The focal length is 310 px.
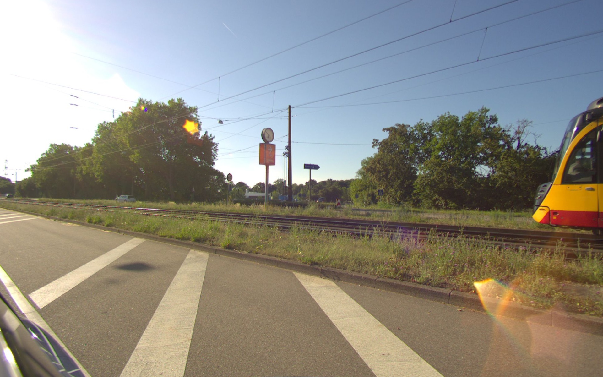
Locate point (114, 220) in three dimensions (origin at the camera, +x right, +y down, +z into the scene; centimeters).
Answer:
(-714, 126, 1227)

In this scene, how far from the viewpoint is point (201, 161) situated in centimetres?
5934

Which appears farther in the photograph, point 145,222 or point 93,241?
point 145,222

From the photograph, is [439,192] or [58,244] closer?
[58,244]

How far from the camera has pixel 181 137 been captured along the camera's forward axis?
5452 cm

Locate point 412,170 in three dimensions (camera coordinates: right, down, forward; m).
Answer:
(15.92, -2.30, 42.97)

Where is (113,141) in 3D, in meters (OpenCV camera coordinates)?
(-34.03, -8.24, 58.27)

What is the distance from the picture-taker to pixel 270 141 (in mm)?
20222

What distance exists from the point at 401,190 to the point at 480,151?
1024 cm

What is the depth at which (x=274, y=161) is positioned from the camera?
20399 mm

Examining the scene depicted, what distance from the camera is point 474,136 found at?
116 ft

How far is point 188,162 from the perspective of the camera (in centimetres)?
5935

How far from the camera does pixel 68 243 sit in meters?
8.39

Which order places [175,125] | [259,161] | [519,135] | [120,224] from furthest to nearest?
1. [175,125]
2. [519,135]
3. [259,161]
4. [120,224]

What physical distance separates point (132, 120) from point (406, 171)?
4494 centimetres

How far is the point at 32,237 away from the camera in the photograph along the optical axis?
9841 millimetres

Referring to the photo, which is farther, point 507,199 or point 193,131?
point 193,131

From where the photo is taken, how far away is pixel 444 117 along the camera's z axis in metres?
37.5

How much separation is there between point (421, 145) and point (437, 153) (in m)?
2.04

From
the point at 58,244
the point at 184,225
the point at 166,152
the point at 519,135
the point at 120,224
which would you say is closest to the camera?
the point at 58,244

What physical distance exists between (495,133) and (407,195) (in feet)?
39.4

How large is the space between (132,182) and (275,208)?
209ft

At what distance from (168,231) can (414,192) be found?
3780 cm
